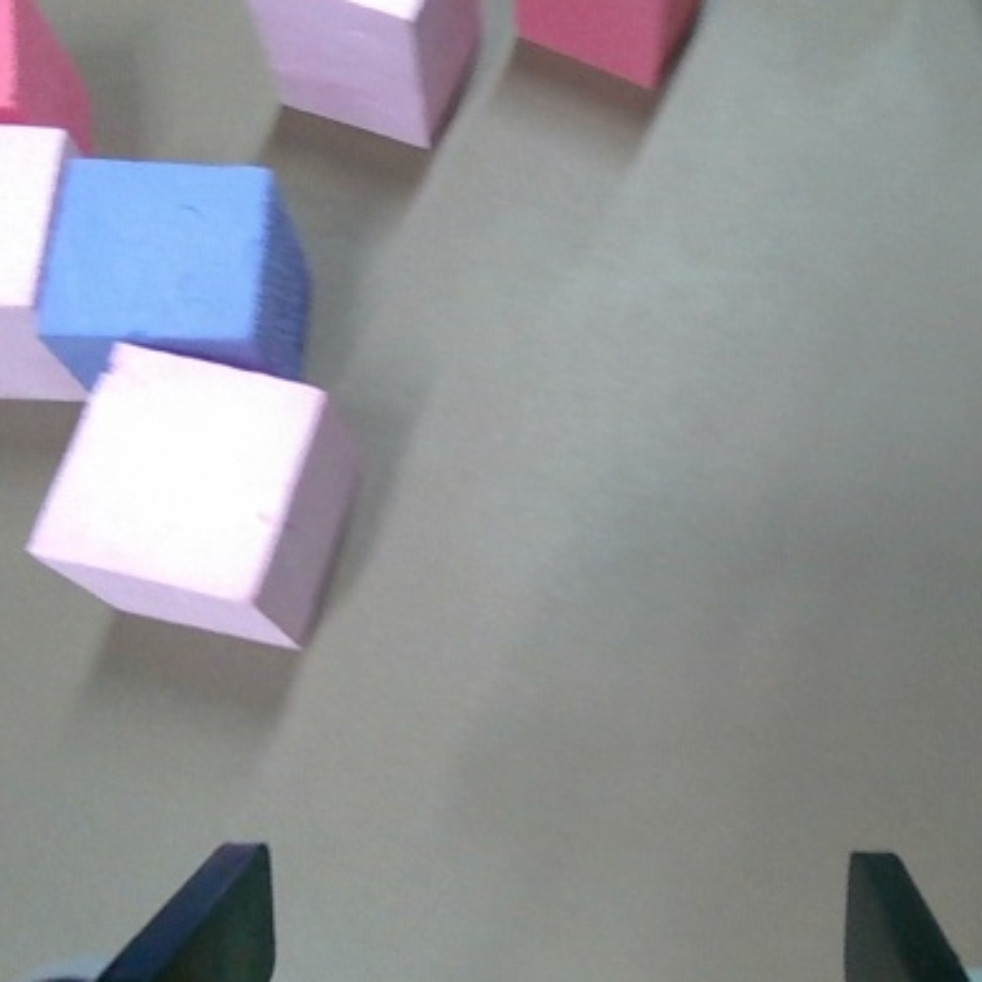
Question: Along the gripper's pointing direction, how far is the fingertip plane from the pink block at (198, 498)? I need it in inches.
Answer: 4.0 in

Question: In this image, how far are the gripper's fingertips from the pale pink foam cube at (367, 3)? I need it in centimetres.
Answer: 28.1 cm

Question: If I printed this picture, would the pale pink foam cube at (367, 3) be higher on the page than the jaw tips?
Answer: yes

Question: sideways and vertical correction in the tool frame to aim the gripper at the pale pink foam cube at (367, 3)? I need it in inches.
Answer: 2.8 in left / 8.6 in up

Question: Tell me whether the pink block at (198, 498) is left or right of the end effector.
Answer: left

